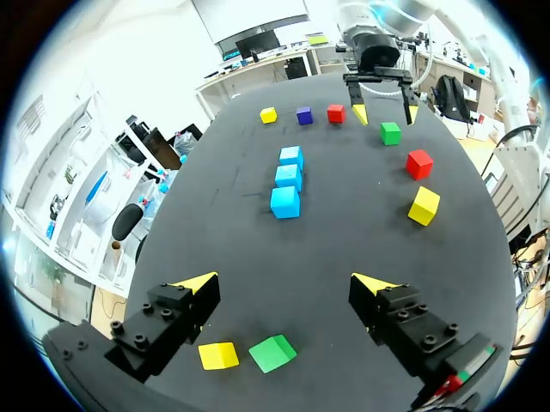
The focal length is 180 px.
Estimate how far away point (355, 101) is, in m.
0.252
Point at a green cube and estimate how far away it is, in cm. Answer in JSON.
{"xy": [390, 132], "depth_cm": 24.1}
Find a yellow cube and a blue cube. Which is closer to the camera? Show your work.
Yellow cube: at (423, 210), depth ≈ 16.1 cm
Blue cube: at (285, 197), depth ≈ 22.4 cm
Comparison: 16.1 < 22.4
Closer to the camera: yellow cube
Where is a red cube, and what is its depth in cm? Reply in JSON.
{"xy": [418, 160], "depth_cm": 19.2}
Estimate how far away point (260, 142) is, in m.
0.373
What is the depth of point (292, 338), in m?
0.153
